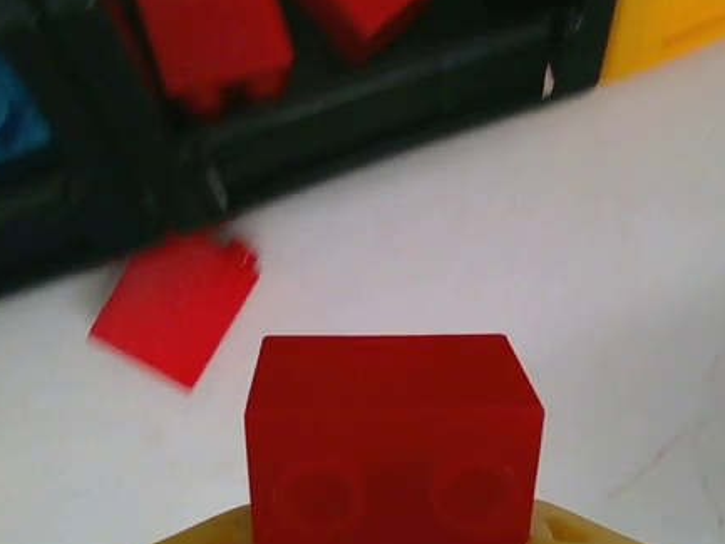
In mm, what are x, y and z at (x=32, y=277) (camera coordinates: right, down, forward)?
(-79, 1, 159)

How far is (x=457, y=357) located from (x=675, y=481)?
0.184 meters

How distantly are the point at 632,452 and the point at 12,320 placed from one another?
19.6 centimetres

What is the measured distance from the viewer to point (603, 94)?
21.0 cm

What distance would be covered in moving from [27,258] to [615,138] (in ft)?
0.570

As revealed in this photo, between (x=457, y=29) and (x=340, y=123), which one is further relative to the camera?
(x=457, y=29)

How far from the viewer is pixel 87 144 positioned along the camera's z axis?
0.444 ft

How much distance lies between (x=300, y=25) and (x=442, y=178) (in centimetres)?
6.1

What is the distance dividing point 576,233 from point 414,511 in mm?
163

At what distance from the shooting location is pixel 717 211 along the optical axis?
216mm

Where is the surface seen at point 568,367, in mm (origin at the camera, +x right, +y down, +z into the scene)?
(67, 31, 210)

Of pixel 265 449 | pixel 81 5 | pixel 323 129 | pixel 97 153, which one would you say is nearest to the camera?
pixel 265 449

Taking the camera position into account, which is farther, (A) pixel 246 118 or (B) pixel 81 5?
(A) pixel 246 118

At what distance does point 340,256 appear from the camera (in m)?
0.200

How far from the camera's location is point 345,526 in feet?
0.212

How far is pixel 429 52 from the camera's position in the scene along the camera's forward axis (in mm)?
158

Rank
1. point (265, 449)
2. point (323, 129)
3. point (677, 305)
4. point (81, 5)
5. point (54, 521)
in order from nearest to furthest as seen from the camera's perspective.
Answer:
point (265, 449), point (81, 5), point (323, 129), point (54, 521), point (677, 305)

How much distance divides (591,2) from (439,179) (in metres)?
0.067

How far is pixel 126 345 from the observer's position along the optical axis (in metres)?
0.177

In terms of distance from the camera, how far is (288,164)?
16.3 centimetres

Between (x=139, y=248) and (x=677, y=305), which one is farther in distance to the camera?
(x=677, y=305)

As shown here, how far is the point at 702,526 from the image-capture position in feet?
0.713

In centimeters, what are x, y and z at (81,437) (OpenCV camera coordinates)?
(-8.1, 4.8, 19.0)
